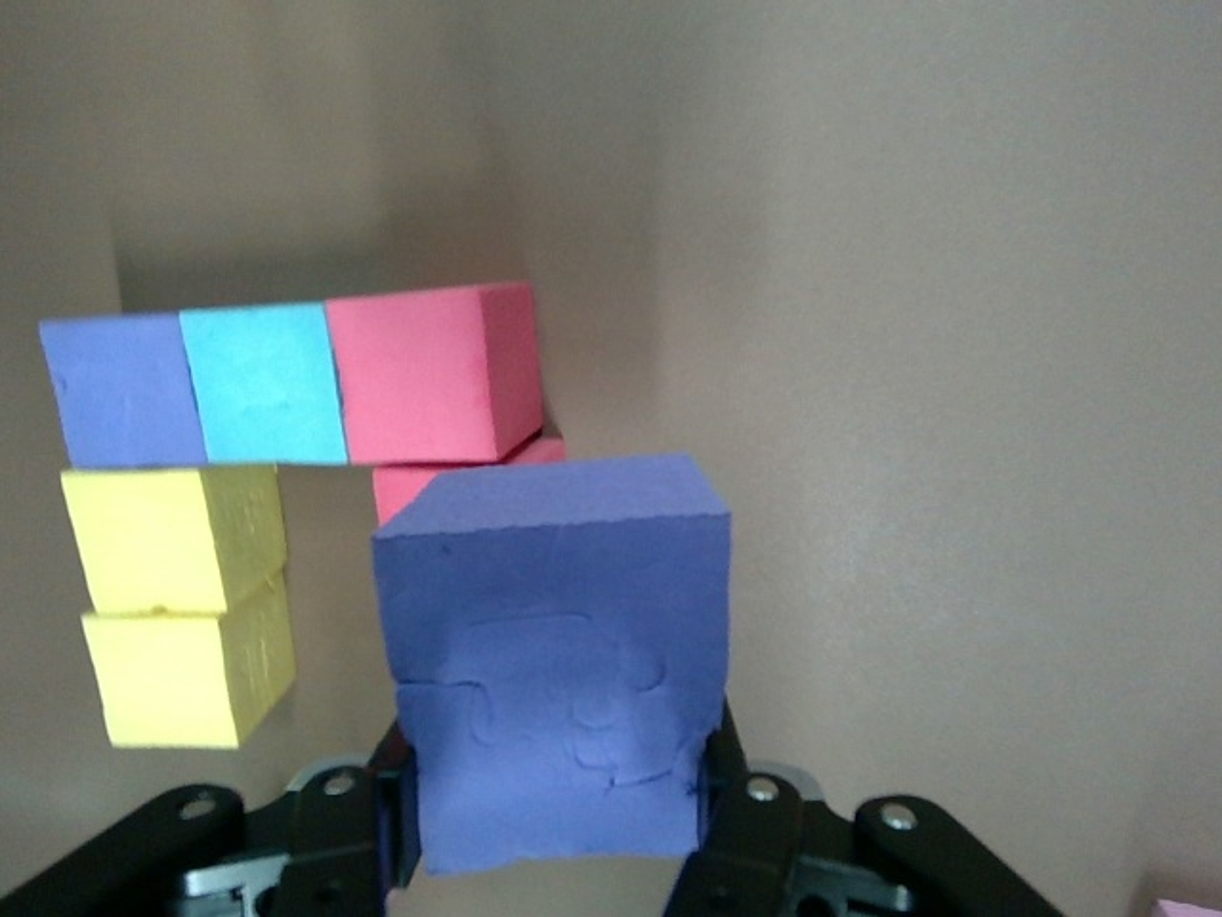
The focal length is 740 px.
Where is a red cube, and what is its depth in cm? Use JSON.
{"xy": [434, 371], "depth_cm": 26.0}
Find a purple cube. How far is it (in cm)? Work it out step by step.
Pixel: (121, 390)
Edges: (108, 318), (138, 466)
Apparent span = √((138 - 108)² + (466 - 318)²) = 151 px
Physical span ≈ 5.8 cm
Depth = focal length · physical span / apparent span = 740 · 5.8 / 151 = 28.4 cm
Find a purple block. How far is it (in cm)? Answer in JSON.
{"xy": [552, 669], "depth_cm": 12.2}
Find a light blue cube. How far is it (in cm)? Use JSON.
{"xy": [264, 383], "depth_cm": 27.4}
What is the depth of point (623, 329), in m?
0.301
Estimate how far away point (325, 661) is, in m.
0.375
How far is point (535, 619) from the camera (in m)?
0.121
